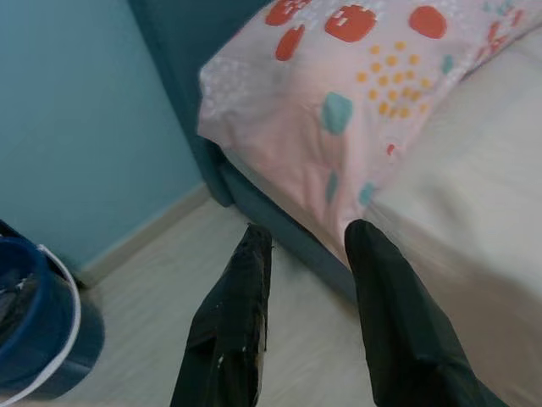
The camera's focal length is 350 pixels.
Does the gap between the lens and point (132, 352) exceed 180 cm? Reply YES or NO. NO
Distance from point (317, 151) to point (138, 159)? 52.1 cm
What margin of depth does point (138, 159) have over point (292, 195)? 28.5 cm
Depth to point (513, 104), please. 51.4 cm
